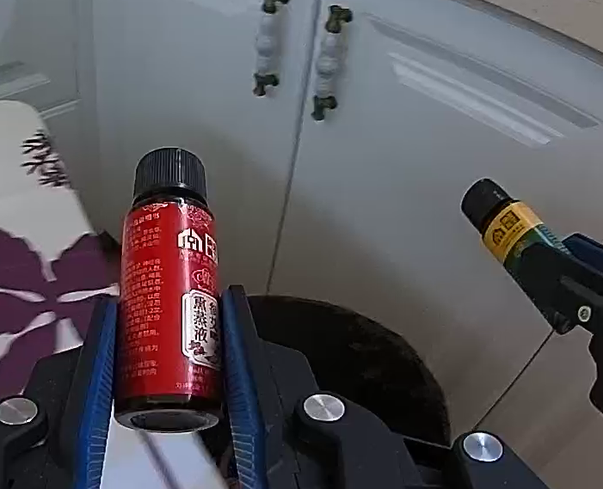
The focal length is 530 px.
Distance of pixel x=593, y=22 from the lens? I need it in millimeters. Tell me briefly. Pixel x=593, y=22 lies at roughly 307 mm from the camera.
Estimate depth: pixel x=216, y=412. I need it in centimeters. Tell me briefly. The range from the camera to pixel x=216, y=412 is 10.3 cm.
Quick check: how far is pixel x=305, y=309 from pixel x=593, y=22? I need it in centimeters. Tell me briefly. Straight-line distance, pixel x=305, y=309 to pixel x=593, y=22: 35.3 cm.
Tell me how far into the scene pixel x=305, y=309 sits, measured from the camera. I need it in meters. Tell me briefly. The distance between the lens and pixel x=305, y=309 is 0.505 m.
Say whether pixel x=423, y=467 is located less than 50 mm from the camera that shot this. No
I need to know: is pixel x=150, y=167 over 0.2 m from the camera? No
